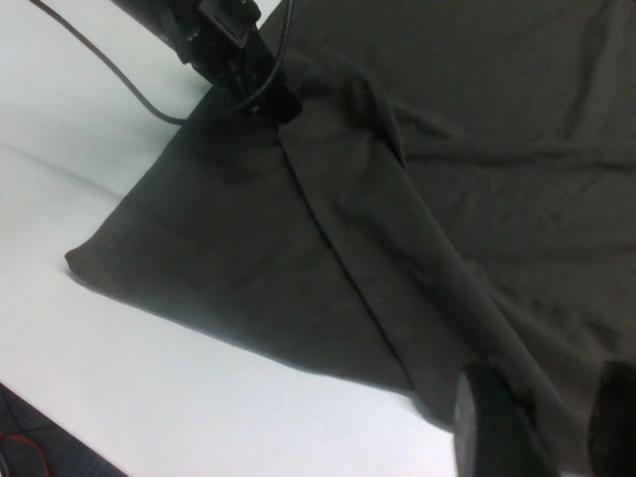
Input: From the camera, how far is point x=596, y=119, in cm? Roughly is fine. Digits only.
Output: 47
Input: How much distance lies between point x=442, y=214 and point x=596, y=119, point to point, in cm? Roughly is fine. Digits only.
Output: 15
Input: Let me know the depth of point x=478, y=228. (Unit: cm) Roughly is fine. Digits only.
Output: 45
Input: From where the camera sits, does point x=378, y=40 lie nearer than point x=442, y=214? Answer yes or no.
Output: No
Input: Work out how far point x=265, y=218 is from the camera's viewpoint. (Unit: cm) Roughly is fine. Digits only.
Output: 49
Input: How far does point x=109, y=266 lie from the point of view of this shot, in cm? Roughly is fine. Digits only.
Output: 50
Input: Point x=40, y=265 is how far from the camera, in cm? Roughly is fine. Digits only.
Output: 52
